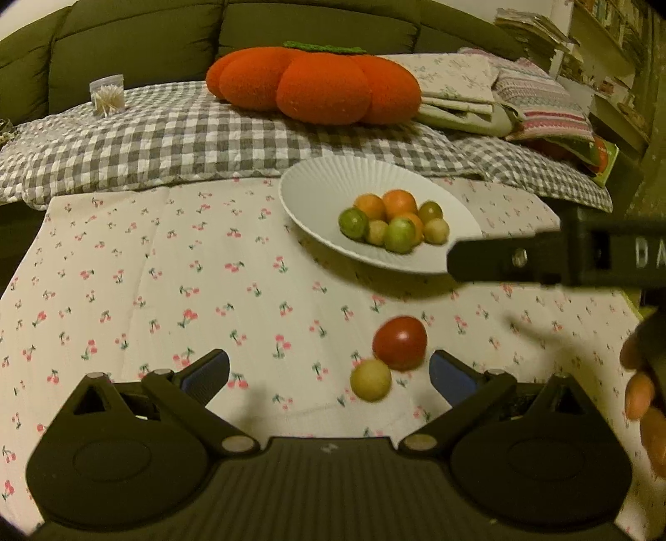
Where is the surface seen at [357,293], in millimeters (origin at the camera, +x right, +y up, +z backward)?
(24, -12, -260)

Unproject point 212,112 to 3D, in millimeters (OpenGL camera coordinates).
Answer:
(-176, 251, -394)

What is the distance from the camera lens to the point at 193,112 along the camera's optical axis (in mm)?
384

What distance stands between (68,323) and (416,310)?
30.4 cm

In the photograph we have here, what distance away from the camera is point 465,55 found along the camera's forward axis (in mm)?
586

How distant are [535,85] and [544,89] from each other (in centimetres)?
2.9

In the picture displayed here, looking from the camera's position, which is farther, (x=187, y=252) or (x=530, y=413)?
(x=187, y=252)

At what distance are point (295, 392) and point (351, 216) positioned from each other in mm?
162

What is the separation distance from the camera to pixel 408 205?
0.317 m

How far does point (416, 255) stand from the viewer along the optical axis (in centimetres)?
28.6

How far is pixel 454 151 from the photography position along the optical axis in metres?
0.484

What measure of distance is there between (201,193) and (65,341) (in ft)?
0.789

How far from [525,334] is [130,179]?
48.8 centimetres

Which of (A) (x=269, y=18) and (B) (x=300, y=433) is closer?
(B) (x=300, y=433)

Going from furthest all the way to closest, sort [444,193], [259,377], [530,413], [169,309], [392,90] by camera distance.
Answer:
[392,90] > [444,193] > [169,309] > [259,377] > [530,413]

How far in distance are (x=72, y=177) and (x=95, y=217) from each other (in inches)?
3.59

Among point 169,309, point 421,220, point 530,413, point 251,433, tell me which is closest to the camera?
point 530,413

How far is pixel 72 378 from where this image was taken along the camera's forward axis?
6.41 inches

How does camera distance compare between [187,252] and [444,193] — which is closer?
[187,252]

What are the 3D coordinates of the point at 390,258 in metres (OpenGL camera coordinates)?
(0.054, 0.018, -0.270)

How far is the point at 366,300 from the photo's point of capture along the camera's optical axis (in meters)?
0.257

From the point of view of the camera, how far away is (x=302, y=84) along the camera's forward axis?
34.5 cm

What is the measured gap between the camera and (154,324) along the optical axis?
0.214 metres
